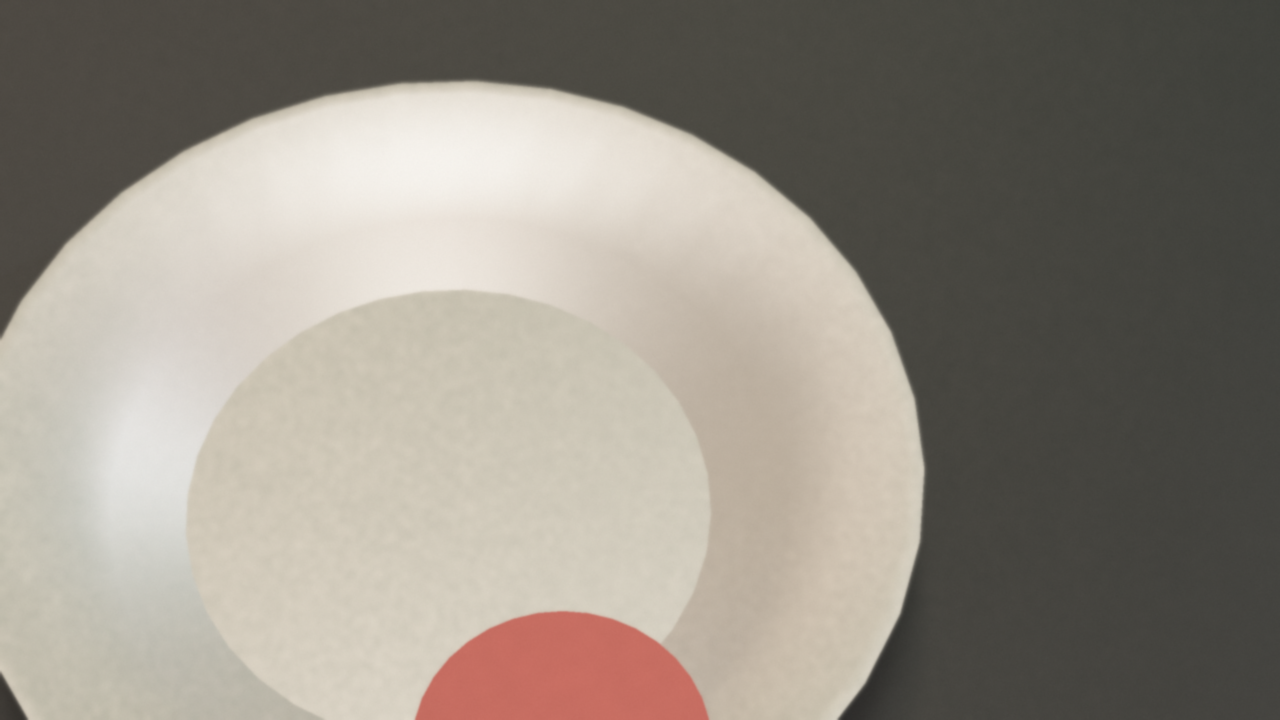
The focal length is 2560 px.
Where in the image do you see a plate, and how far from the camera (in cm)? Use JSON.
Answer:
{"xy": [446, 419], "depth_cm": 47.6}

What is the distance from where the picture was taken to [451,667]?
0.850ft

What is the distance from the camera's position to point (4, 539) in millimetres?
442

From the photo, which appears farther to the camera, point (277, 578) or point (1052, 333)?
point (1052, 333)

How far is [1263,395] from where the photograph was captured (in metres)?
0.49

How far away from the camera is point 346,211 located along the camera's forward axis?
0.49 metres

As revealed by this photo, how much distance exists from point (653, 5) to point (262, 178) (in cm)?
9.8

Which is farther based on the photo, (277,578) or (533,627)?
(277,578)

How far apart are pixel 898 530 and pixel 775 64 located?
126 mm

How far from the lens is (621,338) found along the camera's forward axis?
0.49 m

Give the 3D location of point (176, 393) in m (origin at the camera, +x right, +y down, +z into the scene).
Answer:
(-0.086, 0.006, 0.474)

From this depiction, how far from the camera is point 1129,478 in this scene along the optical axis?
0.48 m

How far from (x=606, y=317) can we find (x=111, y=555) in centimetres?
10.3

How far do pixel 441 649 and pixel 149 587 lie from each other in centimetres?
5.3

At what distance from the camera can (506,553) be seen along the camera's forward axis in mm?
461

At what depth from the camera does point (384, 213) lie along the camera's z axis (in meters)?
0.49

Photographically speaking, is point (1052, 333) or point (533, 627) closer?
point (533, 627)

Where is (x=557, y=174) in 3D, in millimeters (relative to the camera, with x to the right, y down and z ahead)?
(-16, -36, 494)
